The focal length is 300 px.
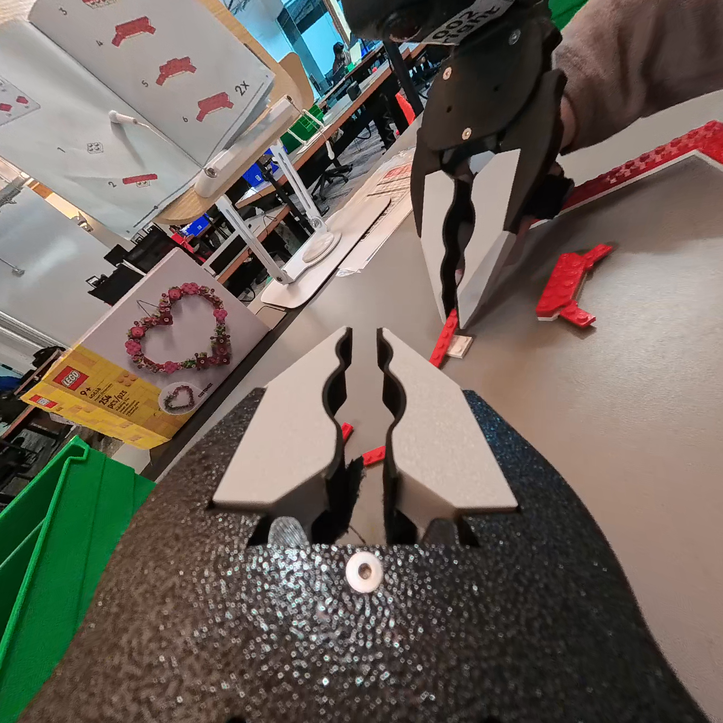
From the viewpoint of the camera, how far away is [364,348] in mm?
271

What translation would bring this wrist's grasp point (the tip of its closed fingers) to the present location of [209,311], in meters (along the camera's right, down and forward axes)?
(-0.183, -0.045, 0.214)

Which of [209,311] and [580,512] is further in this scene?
[209,311]

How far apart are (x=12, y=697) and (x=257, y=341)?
1.111 ft

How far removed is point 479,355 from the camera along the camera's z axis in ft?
0.643

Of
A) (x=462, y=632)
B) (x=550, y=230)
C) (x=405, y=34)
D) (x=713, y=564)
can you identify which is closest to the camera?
(x=462, y=632)

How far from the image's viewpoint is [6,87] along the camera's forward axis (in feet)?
0.812

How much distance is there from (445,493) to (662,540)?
102 mm

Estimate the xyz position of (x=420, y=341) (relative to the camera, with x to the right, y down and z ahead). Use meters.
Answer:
(0.046, -0.016, 0.235)

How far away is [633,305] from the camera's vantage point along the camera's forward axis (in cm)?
16.0

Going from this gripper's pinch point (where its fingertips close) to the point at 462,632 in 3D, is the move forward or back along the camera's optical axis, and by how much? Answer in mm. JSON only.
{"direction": "back", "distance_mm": 109}

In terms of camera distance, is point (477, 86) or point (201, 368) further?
point (201, 368)

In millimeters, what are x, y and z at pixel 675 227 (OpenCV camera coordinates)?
(178, -76, 171)

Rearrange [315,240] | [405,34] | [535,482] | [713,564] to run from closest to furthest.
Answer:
[535,482] < [713,564] < [405,34] < [315,240]

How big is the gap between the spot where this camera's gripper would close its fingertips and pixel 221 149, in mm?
315

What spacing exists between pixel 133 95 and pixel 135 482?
366 millimetres

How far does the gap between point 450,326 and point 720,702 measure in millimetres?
175

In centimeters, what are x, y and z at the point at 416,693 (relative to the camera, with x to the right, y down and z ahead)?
(0.7, 4.2, 3.8)

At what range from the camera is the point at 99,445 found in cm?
331.6

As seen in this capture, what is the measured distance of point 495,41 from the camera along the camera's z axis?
16.0 cm

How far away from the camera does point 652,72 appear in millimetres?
168

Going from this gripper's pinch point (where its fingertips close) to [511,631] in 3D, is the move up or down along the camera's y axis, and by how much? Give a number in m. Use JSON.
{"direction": "down", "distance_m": 0.054}

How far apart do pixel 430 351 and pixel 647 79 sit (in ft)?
0.635

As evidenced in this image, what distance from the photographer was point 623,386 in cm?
14.0

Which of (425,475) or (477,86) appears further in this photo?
(477,86)

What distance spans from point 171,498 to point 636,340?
19.8cm

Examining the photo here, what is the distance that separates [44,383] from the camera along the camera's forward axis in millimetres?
304
